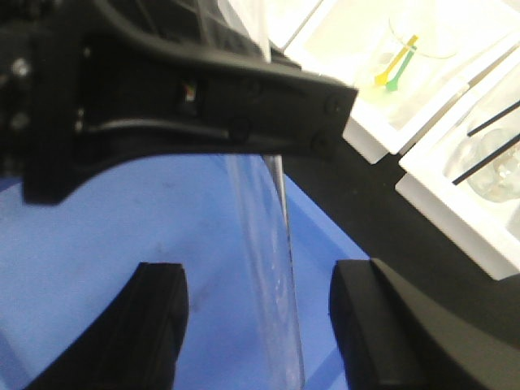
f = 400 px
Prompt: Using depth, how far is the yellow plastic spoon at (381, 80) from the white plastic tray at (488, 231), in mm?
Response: 196

